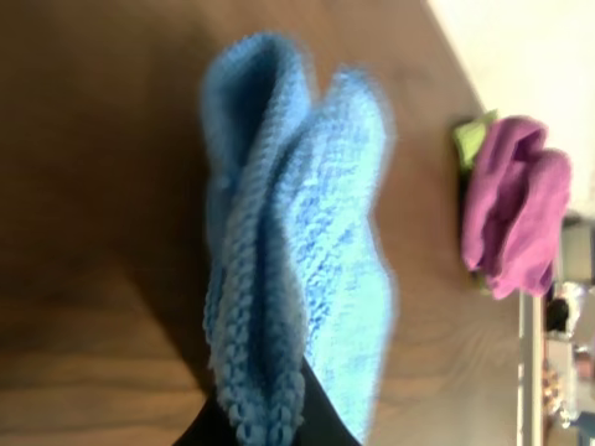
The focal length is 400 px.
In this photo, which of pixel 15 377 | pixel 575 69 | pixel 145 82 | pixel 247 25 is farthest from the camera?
pixel 575 69

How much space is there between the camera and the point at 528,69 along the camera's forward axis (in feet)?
1.706

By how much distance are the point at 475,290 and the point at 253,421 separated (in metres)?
0.514

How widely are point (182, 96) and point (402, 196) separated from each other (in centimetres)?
21.3

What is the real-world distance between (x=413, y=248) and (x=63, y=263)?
278mm

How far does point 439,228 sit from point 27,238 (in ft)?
1.173

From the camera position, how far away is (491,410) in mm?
609

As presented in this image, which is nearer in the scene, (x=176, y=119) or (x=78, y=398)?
(x=78, y=398)

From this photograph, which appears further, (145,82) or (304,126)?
(145,82)

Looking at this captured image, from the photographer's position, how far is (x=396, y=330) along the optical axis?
303mm

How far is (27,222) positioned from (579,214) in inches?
53.95

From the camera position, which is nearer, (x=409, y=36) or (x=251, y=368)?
(x=251, y=368)

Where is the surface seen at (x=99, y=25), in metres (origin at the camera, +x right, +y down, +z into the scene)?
(-0.058, -0.059, 0.114)

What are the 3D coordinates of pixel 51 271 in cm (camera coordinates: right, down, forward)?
(-6.6, 1.3, 10.2)

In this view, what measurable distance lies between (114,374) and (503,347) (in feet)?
2.345

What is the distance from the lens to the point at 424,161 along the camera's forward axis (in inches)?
14.15

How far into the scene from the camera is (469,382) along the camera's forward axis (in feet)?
1.625

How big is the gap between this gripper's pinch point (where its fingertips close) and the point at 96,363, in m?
0.053

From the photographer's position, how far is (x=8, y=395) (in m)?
0.093

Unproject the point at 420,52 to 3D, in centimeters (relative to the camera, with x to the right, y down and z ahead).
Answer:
(10.6, -14.8, 35.7)

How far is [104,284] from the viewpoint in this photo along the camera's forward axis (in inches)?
4.52

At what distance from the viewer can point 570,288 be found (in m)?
1.177

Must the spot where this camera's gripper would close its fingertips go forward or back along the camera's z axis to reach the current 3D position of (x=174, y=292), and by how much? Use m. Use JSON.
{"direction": "forward", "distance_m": 0.041}

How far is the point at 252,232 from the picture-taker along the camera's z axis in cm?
7.7

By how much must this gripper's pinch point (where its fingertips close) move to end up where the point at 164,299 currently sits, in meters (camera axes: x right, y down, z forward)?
(-0.036, -0.008, 0.037)

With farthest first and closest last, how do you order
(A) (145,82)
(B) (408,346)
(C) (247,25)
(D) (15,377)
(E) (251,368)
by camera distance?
1. (B) (408,346)
2. (C) (247,25)
3. (A) (145,82)
4. (D) (15,377)
5. (E) (251,368)

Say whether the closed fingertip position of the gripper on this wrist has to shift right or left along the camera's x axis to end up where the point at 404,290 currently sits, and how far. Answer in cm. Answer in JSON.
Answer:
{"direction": "right", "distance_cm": 9.1}
